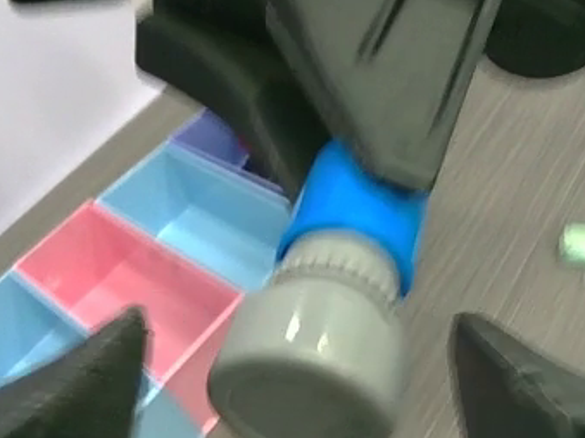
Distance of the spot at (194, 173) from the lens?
About 21.1 inches.
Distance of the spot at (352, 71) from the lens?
About 5.7 inches.
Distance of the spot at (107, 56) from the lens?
About 25.8 inches.
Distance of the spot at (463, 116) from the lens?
About 23.6 inches.
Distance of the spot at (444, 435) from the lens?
About 16.0 inches.
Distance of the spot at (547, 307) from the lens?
About 17.8 inches.
